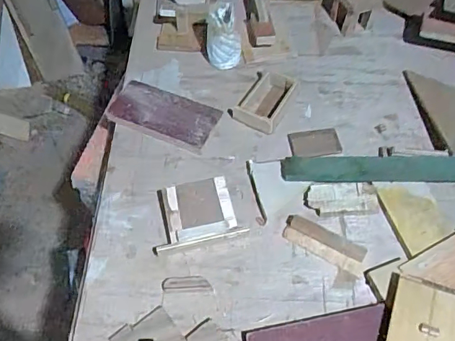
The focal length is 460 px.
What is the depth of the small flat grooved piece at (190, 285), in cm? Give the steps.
Opposite edges: (161, 285), (210, 284)
Actual size ≈ 7.0 cm
Size in the image = √((210 - 161)² + (285 - 284)²) = 49 px
Depth = focal length × actual size / size in the image = 460 × 7.0 / 49 = 65.7 cm
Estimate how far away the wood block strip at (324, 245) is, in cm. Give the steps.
Opposite edges: (283, 229), (363, 268)
Actual size ≈ 13.3 cm
Size in the image = √((363 - 283)² + (268 - 229)²) = 89 px
Depth = focal length × actual size / size in the image = 460 × 13.3 / 89 = 68.7 cm
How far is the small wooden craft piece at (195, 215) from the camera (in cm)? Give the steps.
Opposite edges: (152, 251), (248, 227)
Actual size ≈ 15.1 cm
Size in the image = √((248 - 152)² + (251 - 227)²) = 99 px
Depth = focal length × actual size / size in the image = 460 × 15.1 / 99 = 70.2 cm
